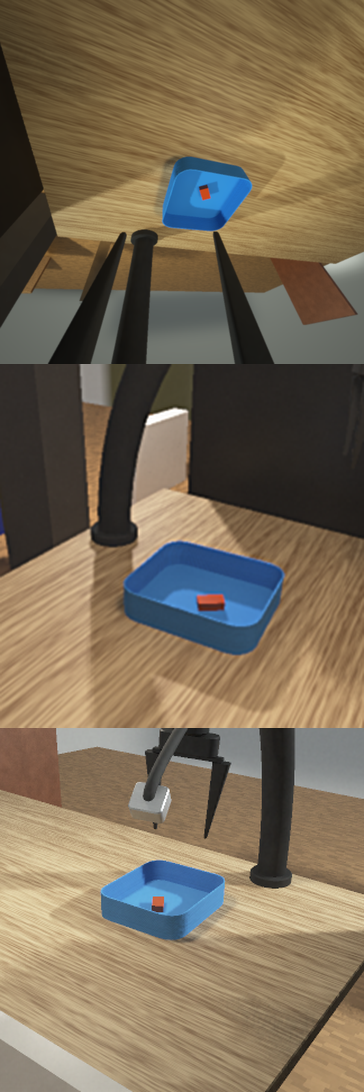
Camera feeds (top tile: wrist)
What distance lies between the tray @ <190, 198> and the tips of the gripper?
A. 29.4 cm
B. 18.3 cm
A. 29.4 cm
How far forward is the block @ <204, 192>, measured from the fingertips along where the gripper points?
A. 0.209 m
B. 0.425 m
A. 0.209 m
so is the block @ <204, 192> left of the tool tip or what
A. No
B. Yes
A. No
